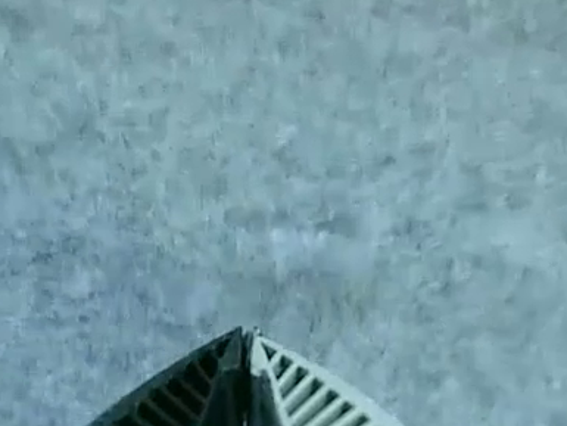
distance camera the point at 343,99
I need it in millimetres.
Close to 168 millimetres.
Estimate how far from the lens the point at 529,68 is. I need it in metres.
Roughly 0.173 metres from the viewpoint.
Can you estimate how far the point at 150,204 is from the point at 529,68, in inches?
I'd say 4.0 inches.
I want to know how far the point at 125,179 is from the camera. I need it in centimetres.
It's roughly 16.0 centimetres from the lens.
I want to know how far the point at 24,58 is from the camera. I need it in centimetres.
The camera is 16.9 centimetres from the point at 24,58.
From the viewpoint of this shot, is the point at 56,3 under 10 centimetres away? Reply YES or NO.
NO
